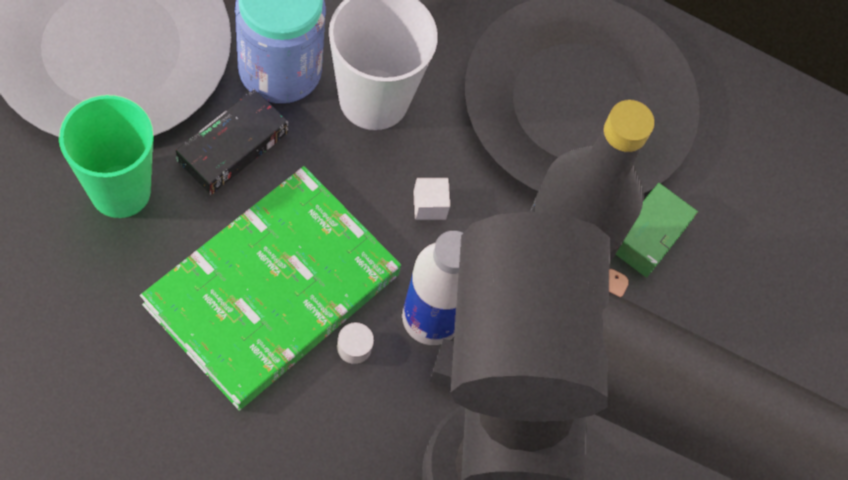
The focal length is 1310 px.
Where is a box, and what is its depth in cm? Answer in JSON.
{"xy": [232, 141], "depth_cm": 114.1}
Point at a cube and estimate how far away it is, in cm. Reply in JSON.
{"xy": [431, 198], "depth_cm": 113.7}
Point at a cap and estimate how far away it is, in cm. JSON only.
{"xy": [355, 343], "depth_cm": 108.5}
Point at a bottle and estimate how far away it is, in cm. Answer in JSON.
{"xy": [434, 291], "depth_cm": 101.1}
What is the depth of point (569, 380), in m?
0.676
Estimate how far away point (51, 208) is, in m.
1.125
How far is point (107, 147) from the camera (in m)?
1.115
